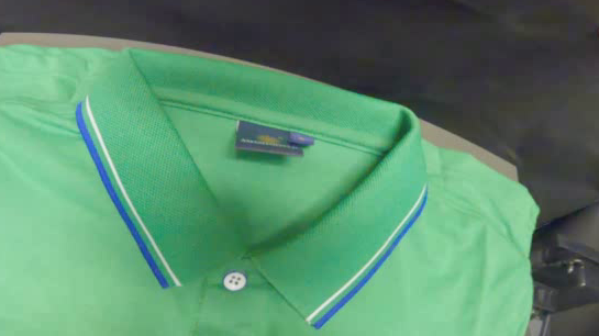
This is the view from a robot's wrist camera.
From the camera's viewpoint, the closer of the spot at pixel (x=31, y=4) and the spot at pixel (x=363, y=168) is the spot at pixel (x=363, y=168).
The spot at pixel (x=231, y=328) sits twelve centimetres from the camera.
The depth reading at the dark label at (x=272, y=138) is fifteen centimetres.
